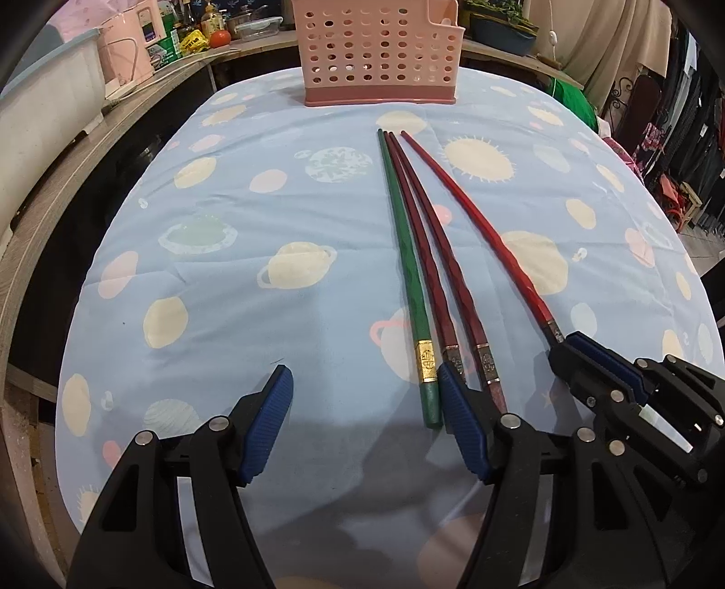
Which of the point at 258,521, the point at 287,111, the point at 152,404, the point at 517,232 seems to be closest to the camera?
the point at 258,521

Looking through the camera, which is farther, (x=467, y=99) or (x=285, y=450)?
(x=467, y=99)

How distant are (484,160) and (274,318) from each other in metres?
0.21

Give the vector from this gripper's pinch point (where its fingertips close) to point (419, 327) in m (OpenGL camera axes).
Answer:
(0.027, 0.019, 0.000)

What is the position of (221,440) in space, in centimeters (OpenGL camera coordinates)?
(-4.2, -4.3, -6.6)

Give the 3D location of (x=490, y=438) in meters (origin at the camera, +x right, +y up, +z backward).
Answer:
(0.038, -0.043, -0.068)

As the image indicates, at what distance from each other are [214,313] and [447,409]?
127 millimetres

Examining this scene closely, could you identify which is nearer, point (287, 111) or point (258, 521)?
point (258, 521)

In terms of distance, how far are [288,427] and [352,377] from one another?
0.122ft

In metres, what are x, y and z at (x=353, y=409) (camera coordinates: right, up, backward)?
(-0.004, -0.051, -0.115)

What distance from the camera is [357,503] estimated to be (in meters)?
0.09

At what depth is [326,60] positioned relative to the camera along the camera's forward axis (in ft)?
0.72

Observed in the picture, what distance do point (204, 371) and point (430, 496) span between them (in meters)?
0.12

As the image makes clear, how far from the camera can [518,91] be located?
0.34m

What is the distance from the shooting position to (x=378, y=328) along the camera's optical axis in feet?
0.44

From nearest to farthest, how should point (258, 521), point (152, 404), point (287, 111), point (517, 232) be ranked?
point (258, 521) → point (152, 404) → point (517, 232) → point (287, 111)

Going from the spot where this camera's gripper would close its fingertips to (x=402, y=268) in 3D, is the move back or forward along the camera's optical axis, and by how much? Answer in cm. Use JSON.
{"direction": "forward", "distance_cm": 2.0}

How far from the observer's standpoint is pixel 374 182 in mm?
187

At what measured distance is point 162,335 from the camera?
131mm

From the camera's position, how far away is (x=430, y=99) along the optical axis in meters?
0.26

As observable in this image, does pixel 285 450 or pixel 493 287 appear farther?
pixel 493 287

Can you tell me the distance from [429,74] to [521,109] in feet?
0.51

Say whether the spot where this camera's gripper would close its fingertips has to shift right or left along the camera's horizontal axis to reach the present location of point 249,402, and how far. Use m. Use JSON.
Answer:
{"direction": "left", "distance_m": 0.039}

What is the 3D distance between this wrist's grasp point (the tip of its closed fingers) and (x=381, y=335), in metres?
0.02

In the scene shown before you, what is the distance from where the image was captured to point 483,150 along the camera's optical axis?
0.694 feet

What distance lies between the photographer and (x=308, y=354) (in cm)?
12.8

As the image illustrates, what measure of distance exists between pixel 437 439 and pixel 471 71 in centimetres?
58.4
